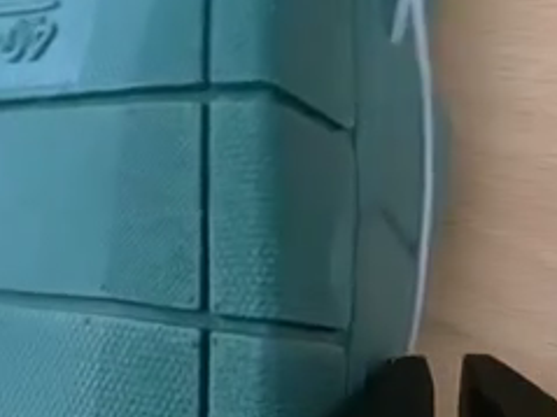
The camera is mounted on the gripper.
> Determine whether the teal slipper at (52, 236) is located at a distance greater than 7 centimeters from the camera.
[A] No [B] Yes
B
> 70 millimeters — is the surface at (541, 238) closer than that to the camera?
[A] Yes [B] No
B
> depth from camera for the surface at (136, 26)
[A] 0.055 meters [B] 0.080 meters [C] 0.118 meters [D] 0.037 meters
C
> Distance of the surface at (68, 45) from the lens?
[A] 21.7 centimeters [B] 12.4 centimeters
B
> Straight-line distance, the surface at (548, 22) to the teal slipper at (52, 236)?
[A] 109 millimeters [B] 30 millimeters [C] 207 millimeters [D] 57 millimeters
A
